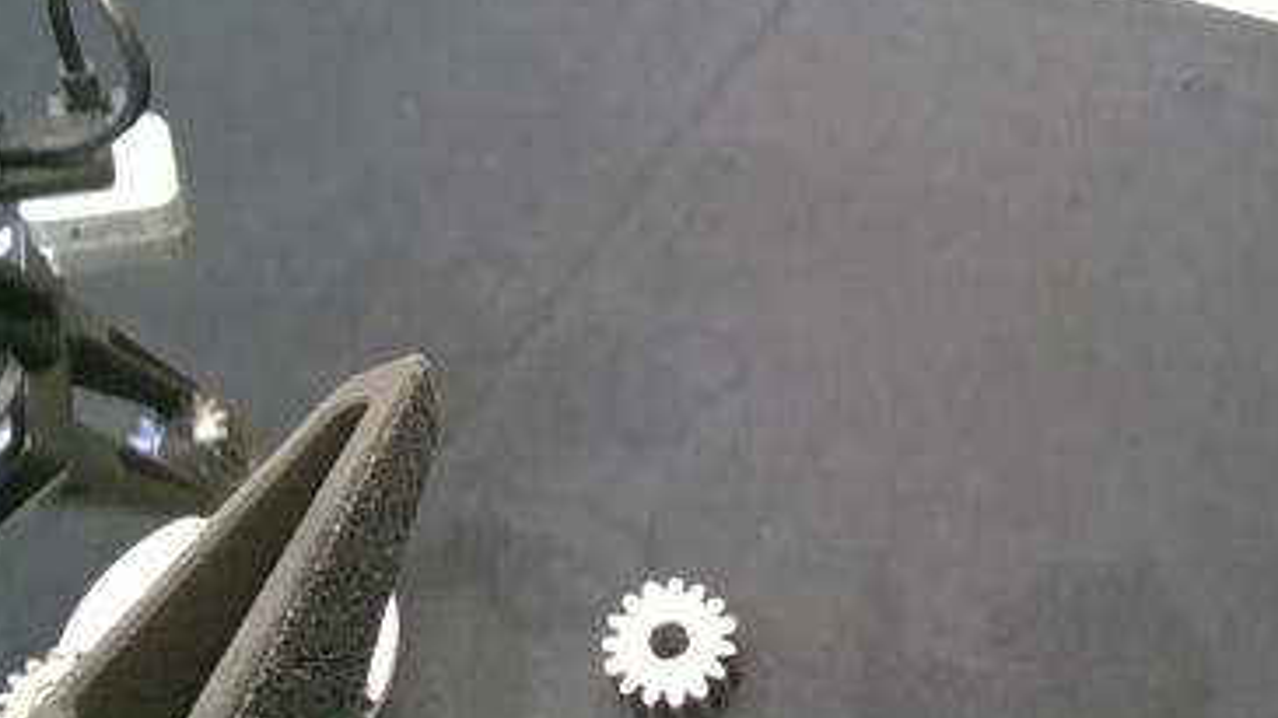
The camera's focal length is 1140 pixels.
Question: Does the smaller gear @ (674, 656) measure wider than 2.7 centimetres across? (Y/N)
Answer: Y

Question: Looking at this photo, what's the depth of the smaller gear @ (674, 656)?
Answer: 45 centimetres

